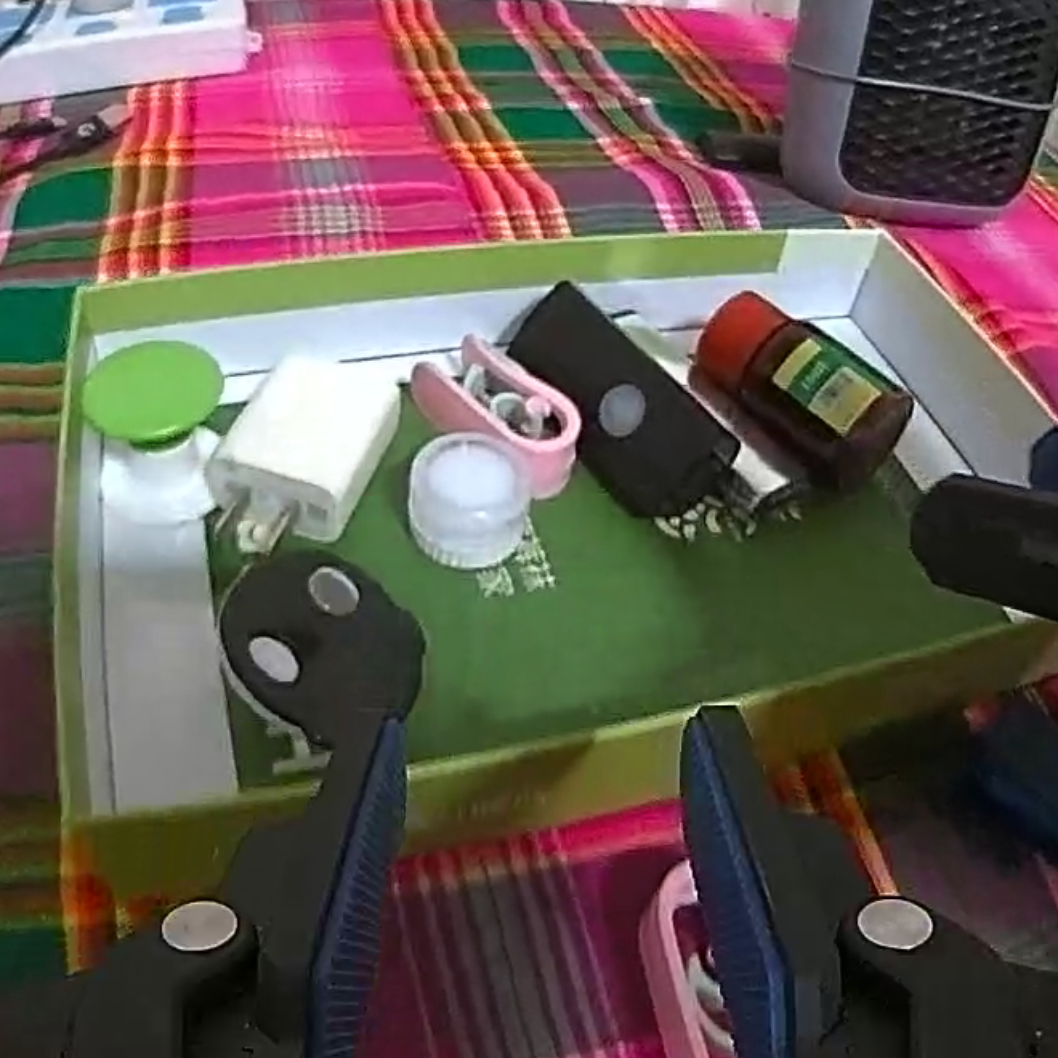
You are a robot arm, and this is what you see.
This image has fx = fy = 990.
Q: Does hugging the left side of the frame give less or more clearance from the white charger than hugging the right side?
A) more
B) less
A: B
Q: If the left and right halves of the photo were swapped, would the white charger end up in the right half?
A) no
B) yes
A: B
